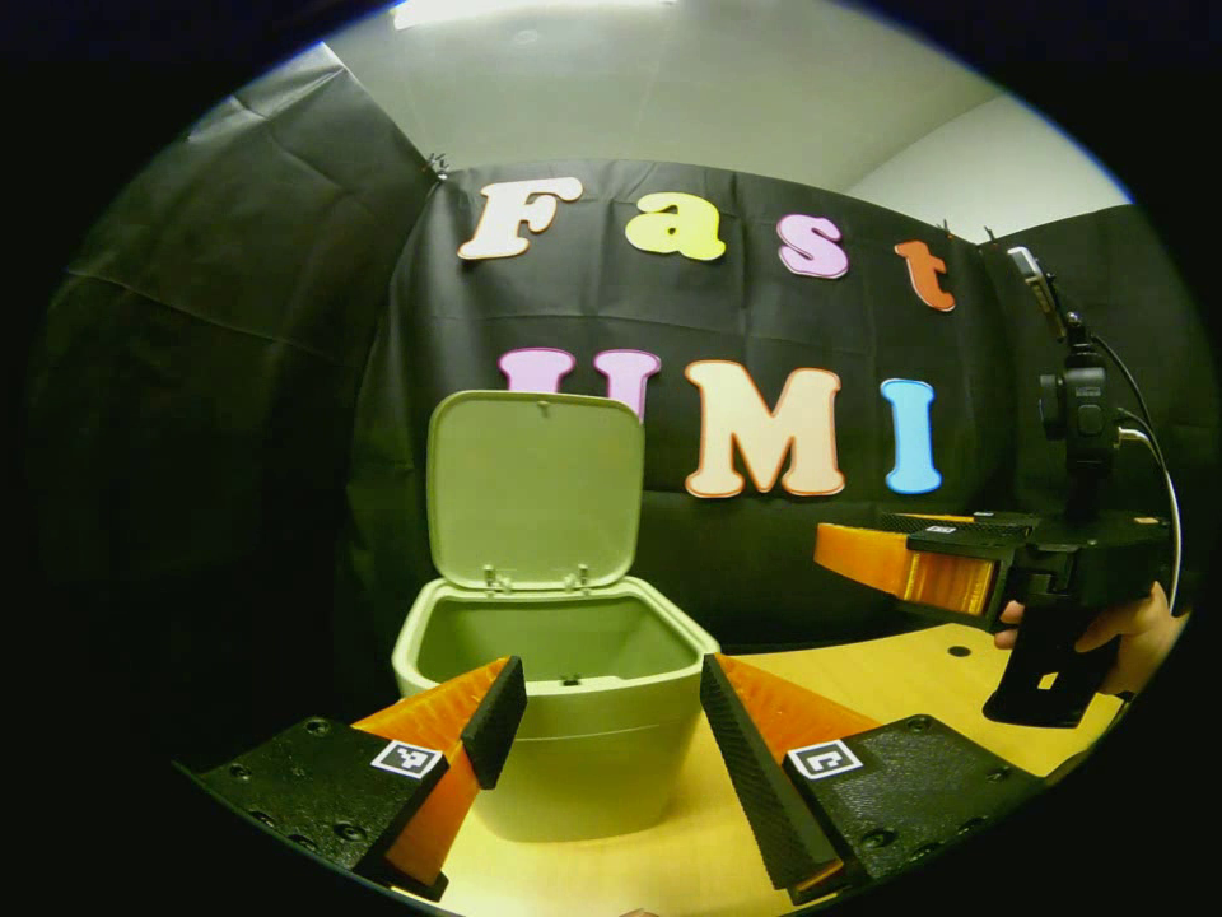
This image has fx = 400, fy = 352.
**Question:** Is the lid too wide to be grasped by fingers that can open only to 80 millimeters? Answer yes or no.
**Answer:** Yes.

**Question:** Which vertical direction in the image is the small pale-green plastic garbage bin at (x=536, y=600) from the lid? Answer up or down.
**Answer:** down

